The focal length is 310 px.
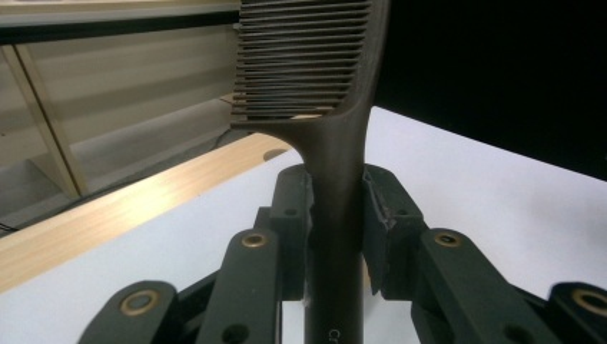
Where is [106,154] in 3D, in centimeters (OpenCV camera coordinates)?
(-99.2, -9.1, 155.3)

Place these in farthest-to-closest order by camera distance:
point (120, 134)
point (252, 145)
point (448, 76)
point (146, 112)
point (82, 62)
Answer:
point (120, 134) > point (146, 112) > point (82, 62) > point (448, 76) > point (252, 145)

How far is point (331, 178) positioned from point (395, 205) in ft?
0.068

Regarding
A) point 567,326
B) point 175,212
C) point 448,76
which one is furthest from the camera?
point 448,76

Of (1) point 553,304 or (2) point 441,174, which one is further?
(2) point 441,174

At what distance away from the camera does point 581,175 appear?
1.460 feet

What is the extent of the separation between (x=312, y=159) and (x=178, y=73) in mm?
1556

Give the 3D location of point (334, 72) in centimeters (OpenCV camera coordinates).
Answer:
(0.9, -2.9, 9.2)

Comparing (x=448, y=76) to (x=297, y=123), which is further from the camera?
(x=448, y=76)

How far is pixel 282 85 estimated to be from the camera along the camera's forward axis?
9.3cm

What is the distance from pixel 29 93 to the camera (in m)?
1.049

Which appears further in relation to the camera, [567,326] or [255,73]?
[255,73]

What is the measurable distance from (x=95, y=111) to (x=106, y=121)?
0.200 feet

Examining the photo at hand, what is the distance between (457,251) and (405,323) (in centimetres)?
20.8

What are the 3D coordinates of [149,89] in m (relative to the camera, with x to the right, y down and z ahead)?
(-0.688, -0.368, 1.378)

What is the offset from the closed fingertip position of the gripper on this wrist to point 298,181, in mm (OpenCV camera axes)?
(-11, -5, -19)

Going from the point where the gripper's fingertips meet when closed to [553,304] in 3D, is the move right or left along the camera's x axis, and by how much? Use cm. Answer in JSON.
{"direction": "right", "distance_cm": 4.0}

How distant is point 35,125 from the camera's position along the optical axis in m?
1.096

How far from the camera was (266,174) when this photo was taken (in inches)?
15.64

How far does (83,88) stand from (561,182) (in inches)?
57.37

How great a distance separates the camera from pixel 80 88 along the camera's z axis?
117.2 cm

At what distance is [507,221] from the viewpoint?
0.352 metres

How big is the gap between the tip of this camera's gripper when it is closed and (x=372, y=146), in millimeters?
377

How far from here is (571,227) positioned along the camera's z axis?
1.153 feet

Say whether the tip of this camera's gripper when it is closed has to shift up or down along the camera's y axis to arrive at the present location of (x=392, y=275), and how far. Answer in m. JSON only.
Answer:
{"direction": "down", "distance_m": 0.019}

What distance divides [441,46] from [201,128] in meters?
1.516

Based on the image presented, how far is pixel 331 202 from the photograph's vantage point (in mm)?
93
